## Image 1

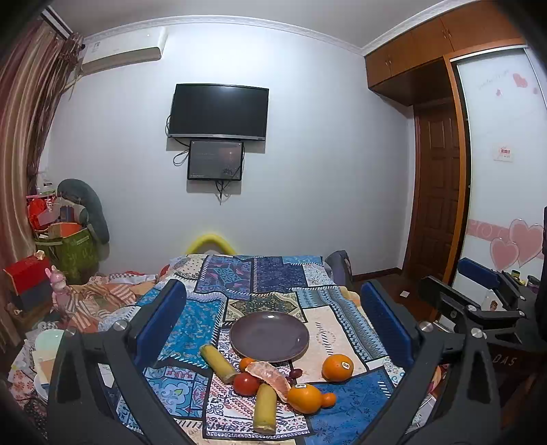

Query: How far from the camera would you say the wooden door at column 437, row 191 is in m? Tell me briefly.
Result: Somewhere near 1.65 meters.
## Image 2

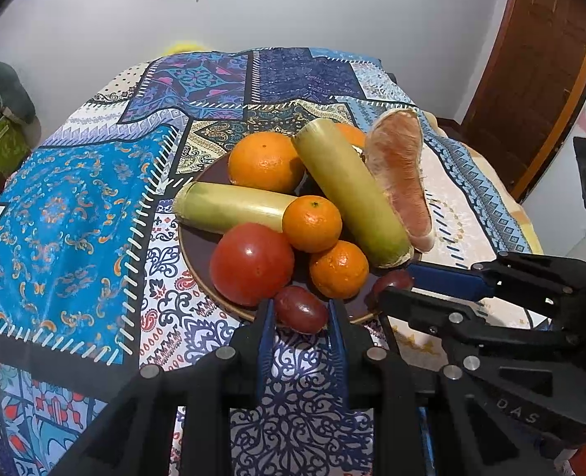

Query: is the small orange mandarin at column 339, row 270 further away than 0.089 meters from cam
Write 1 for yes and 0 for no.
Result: 1
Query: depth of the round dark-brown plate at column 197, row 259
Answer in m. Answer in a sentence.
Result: The depth is 0.16 meters.
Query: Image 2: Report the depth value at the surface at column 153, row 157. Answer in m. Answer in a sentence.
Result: Its depth is about 0.22 meters.
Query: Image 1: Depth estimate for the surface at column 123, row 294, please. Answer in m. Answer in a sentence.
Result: The depth is 0.74 meters.
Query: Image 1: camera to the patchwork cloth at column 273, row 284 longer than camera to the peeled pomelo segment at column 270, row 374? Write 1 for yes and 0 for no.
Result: 1
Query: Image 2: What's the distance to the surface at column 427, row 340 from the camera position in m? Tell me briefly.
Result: Somewhere near 0.15 meters.
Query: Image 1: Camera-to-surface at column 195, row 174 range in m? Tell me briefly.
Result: About 1.37 meters.
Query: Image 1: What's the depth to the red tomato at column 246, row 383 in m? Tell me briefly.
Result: About 0.29 meters.
